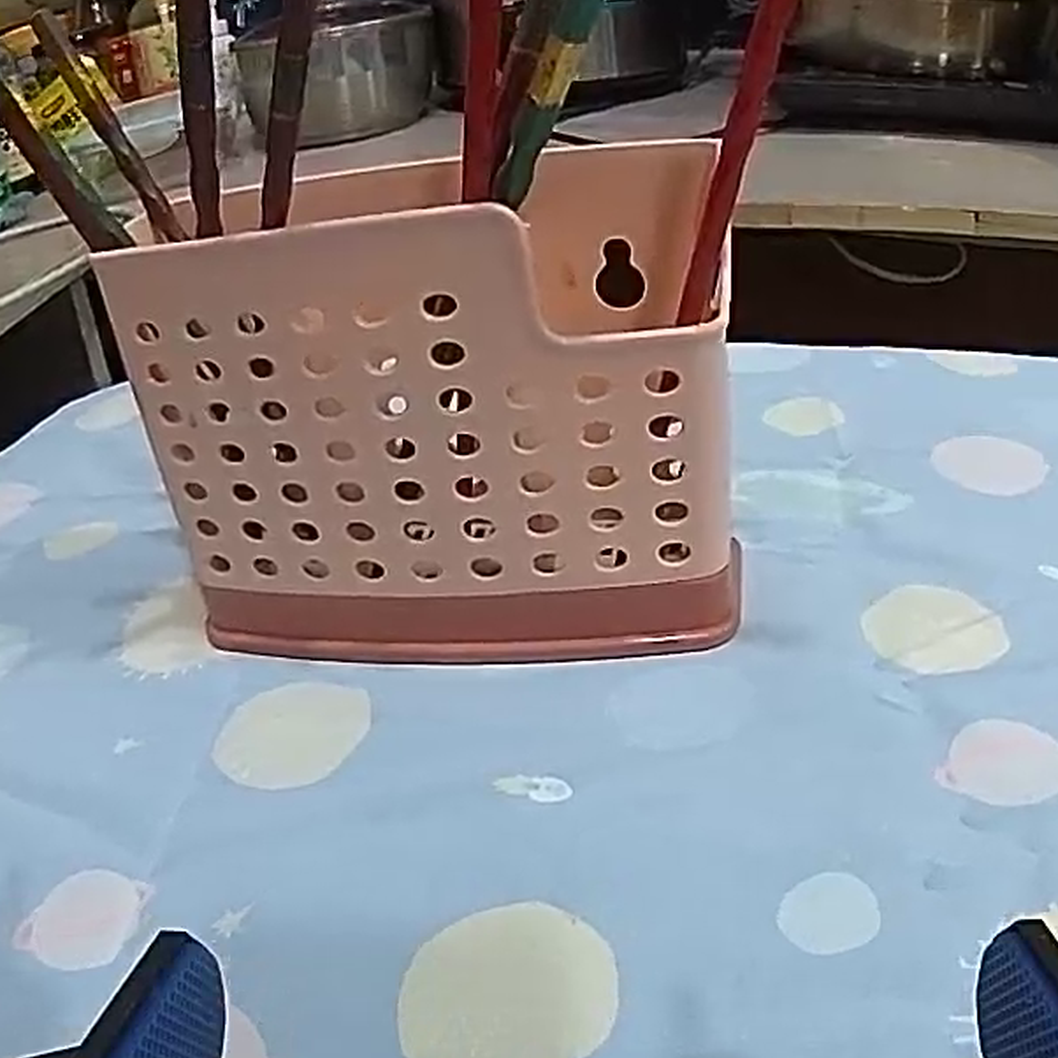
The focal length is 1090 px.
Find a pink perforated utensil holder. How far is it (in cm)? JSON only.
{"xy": [434, 426], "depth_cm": 30.3}
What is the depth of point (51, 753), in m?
0.33
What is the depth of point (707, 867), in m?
0.28
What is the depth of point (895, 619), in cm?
34.5
